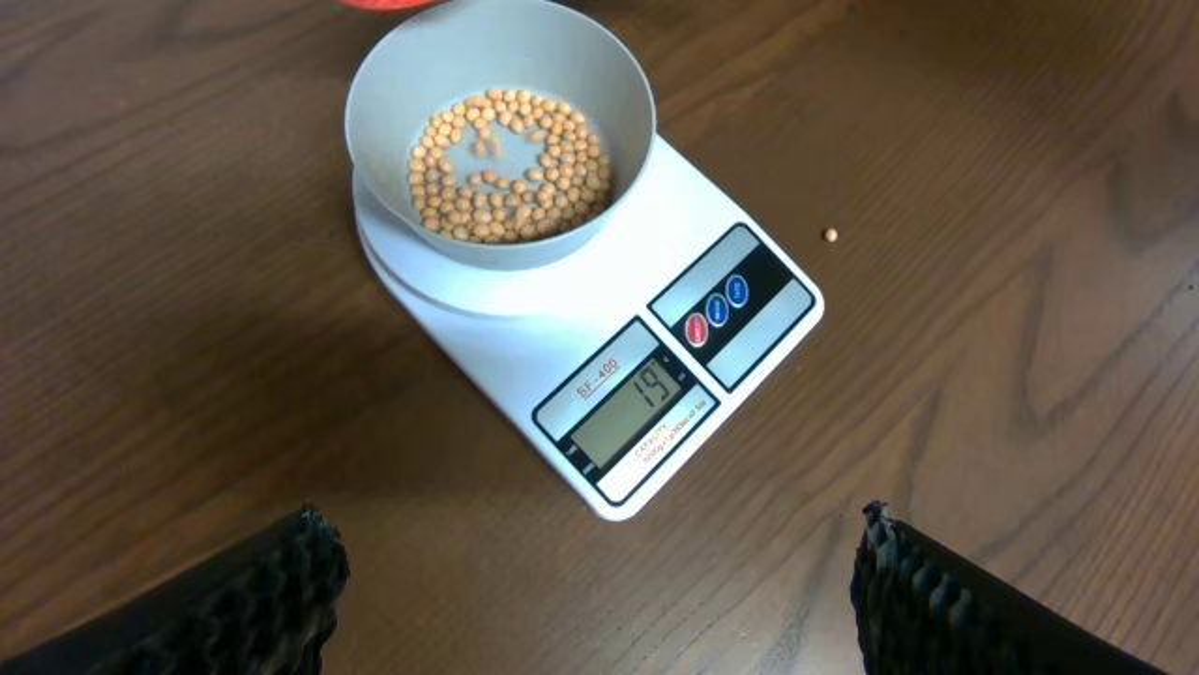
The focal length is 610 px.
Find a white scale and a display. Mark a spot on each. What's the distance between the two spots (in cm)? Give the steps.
White scale: at (619, 344), depth ≈ 27.5 cm
Display: at (647, 394), depth ≈ 27.2 cm
Difference in the image plane ≈ 2.6 cm
Depth difference = 27.5 − 27.2 = 0.3 cm
Distance = √(difference in the image plane² + depth difference²) = √(2.6² + 0.3²) = 2.6 cm
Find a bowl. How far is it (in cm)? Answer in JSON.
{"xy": [476, 45], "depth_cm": 26.8}
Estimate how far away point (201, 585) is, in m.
0.067
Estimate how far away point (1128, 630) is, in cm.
27.1
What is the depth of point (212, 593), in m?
0.067
